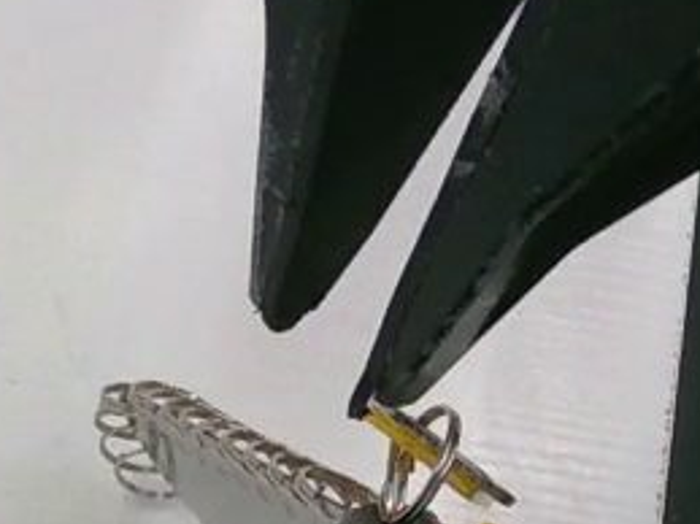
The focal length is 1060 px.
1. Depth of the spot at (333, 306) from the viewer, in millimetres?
321 millimetres, roughly.
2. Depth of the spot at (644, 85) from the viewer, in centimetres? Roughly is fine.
Close to 8 centimetres.
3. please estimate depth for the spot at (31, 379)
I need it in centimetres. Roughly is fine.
Maybe 32 centimetres.
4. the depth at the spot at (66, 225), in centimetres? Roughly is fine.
Around 35 centimetres.
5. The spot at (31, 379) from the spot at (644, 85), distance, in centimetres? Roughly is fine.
27 centimetres
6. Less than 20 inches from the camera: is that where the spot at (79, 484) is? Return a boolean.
True
